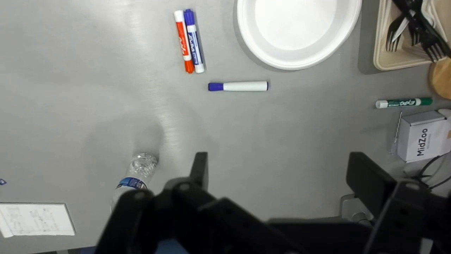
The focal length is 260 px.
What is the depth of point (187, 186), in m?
0.115
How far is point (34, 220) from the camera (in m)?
0.751
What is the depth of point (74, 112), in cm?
58.6
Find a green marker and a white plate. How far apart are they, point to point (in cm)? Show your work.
Green marker: pixel (403, 103), depth: about 58.2 cm
White plate: pixel (299, 21), depth: about 50.0 cm
Offset in the image plane: about 29.8 cm
Depth offset = 58.2 - 50.0 = 8.2 cm
Straight-line distance = sqrt(offset in the image plane^2 + depth offset^2) = sqrt(29.8^2 + 8.2^2) = 30.9 cm
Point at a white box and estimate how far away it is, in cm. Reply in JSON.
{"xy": [424, 137], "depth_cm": 61.1}
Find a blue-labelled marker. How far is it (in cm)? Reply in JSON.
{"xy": [194, 43], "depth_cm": 50.1}
